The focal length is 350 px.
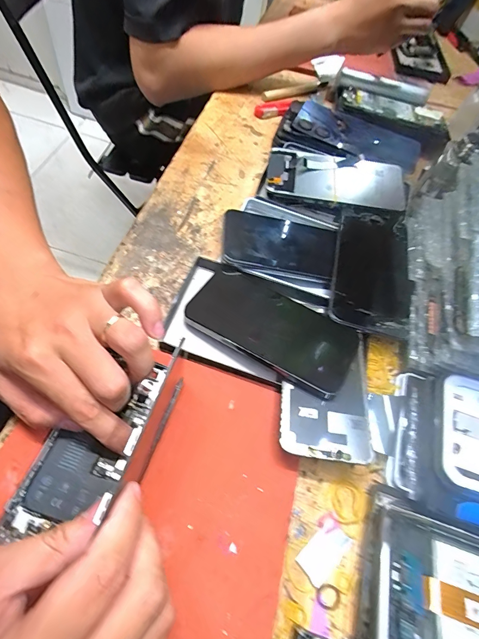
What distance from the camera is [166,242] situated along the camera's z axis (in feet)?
1.178

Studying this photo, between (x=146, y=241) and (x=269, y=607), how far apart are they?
31.3cm

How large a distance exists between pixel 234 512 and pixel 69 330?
0.165 metres

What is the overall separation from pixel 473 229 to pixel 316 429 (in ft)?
0.646

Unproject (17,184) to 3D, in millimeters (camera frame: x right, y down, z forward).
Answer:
(-186, -113, 294)

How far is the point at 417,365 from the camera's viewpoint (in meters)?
0.308

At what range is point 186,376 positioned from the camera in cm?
28.6

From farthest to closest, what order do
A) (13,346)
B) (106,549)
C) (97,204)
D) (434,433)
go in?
(97,204) → (434,433) → (13,346) → (106,549)

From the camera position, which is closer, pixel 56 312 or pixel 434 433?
pixel 56 312

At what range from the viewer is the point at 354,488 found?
0.269 metres

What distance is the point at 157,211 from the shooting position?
1.244 feet

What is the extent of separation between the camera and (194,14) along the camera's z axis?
0.441 metres

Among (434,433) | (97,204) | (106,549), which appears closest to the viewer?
(106,549)

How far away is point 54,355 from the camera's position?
21.6 cm

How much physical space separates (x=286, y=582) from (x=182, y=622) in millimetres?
69

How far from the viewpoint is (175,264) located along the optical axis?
34.8 cm

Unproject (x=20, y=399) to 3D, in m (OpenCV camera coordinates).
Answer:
(-0.143, 0.052, 0.230)

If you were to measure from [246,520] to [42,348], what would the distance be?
176mm

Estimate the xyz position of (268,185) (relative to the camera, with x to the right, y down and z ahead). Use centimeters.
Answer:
(3.2, -14.9, 39.1)

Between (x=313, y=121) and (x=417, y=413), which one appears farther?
(x=313, y=121)

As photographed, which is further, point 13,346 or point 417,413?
point 417,413

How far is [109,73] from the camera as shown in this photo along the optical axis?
22.88 inches

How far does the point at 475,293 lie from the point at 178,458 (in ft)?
0.802
